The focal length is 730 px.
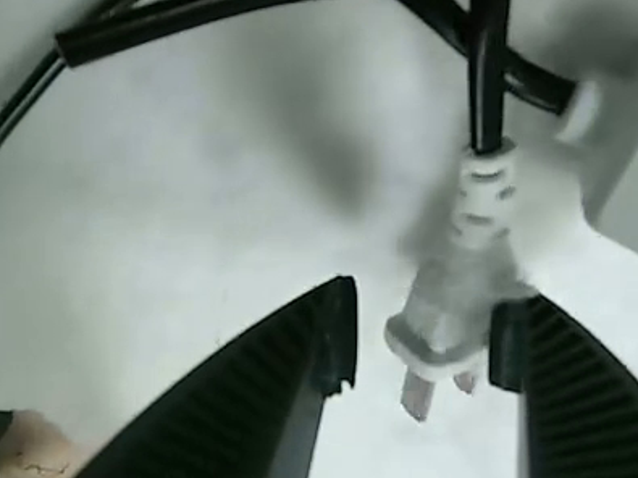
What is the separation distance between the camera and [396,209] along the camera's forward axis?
0.405 ft

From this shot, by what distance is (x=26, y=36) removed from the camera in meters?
0.118

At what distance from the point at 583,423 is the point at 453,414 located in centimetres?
5.7

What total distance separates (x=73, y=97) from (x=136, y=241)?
2.8cm

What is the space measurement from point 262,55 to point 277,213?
2.9 centimetres

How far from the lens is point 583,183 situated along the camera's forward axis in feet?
0.354

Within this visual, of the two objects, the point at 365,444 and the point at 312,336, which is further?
the point at 365,444

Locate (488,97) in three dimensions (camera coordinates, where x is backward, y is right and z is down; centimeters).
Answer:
(-10.3, 2.4, -2.0)

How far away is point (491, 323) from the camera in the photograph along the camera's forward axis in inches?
4.76

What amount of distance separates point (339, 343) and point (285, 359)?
0.53 inches

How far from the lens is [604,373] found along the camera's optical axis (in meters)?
0.102

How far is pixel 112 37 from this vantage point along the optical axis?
101 millimetres

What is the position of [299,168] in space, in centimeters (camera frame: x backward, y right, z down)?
(-12.2, -0.3, -1.2)

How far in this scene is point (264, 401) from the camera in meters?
0.102

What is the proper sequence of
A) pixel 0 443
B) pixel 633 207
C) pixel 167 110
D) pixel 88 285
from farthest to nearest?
pixel 0 443, pixel 88 285, pixel 167 110, pixel 633 207

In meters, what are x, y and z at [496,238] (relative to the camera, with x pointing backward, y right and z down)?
(-0.116, 0.029, 0.000)

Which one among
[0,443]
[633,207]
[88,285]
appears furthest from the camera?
[0,443]

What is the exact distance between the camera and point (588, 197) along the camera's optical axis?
0.344ft

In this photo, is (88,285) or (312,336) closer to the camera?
(312,336)

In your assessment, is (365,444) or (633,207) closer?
(633,207)

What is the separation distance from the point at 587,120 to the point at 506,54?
1.6 cm

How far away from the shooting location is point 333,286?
128 millimetres
